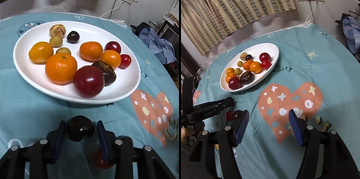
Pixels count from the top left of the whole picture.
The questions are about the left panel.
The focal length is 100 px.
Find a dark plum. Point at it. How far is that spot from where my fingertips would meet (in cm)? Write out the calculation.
Where the fingertips would meet: at (80, 123), depth ~ 13.1 cm
Dark plum: at (80, 128), depth ~ 10.2 cm
Ahead = object depth - fingertip depth = 10.2 - 13.1 = -2.9 cm
Right of the fingertips ~ 0.0 cm
Down from the fingertips ~ -0.2 cm
Straight-line distance = sqrt(ahead**2 + right**2 + down**2) = sqrt((-2.9)**2 + 0.0**2 + (-0.2)**2) = 2.9 cm
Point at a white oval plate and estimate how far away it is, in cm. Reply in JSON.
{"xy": [128, 85], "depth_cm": 15.9}
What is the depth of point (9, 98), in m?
0.118
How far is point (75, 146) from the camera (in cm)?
11.4
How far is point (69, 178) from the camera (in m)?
0.091
